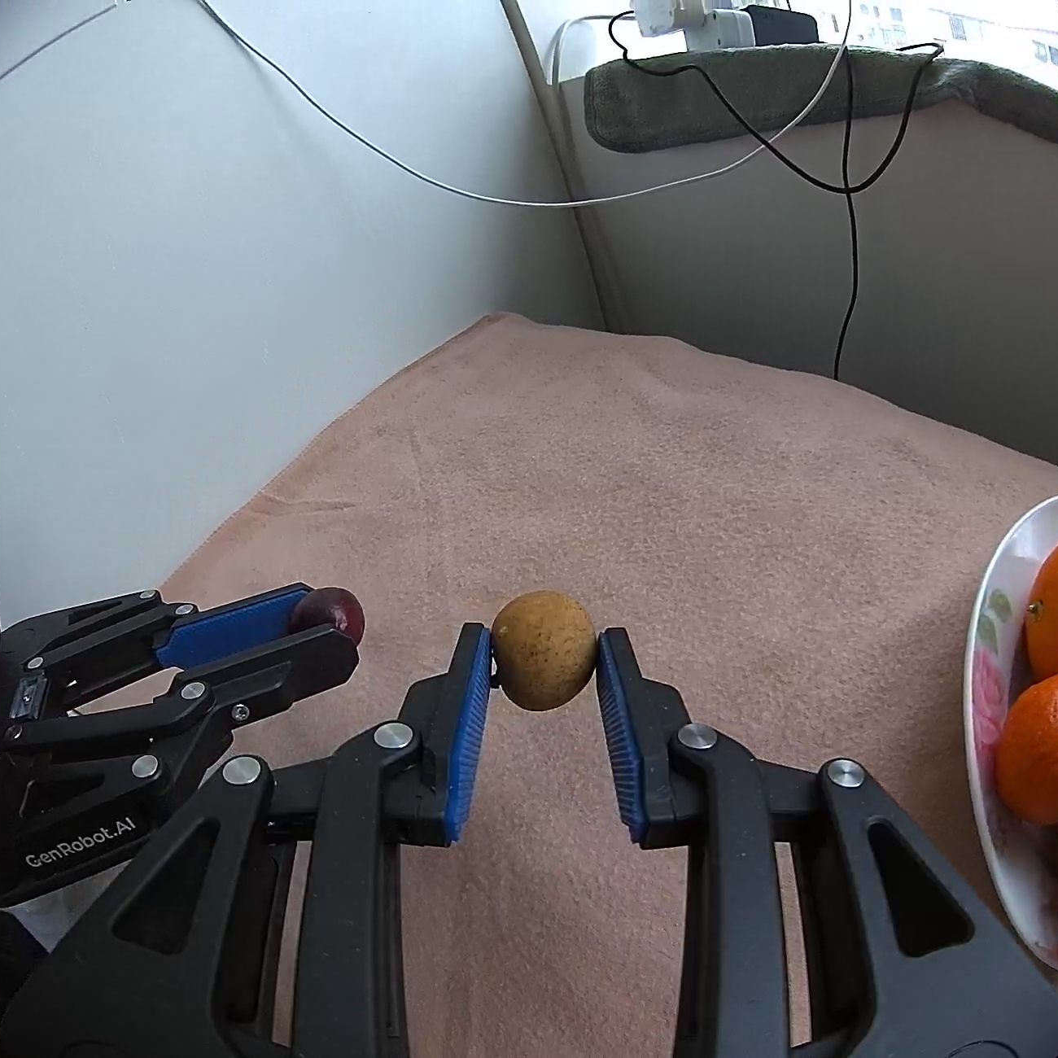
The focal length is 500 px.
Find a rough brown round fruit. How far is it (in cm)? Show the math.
Pixel: (545, 644)
Endpoints: (535, 592), (555, 707)
Size in the image = sqrt((555 - 535)^2 + (707 - 592)^2) = 117 px
True size: about 2.8 cm
Depth = focal length * true size / size in the image = 500 * 2.8 / 117 = 12.0 cm
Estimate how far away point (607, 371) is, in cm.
29.8
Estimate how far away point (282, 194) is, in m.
0.247
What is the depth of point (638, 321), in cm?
48.3
